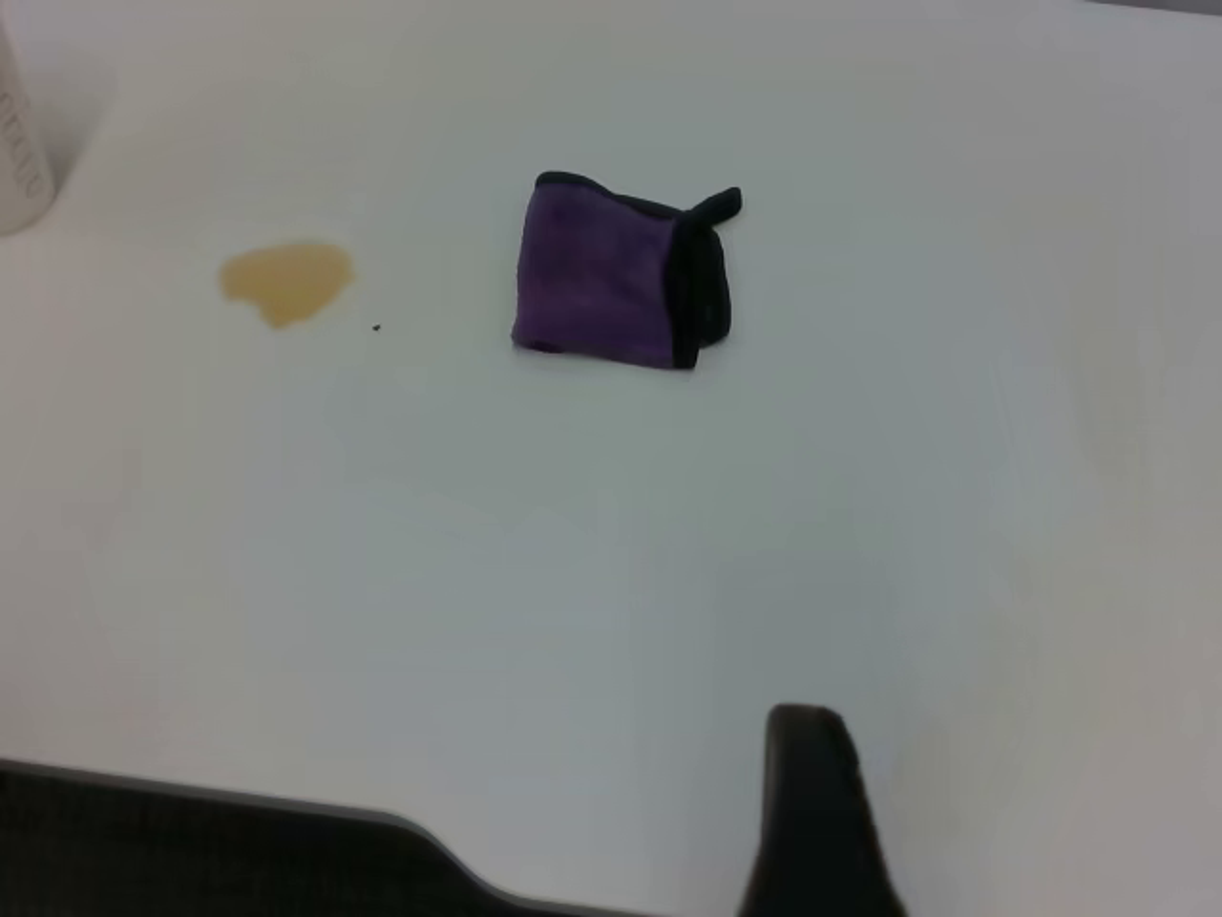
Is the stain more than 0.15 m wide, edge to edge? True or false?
false
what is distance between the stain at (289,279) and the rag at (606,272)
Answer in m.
0.167
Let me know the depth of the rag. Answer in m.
0.607
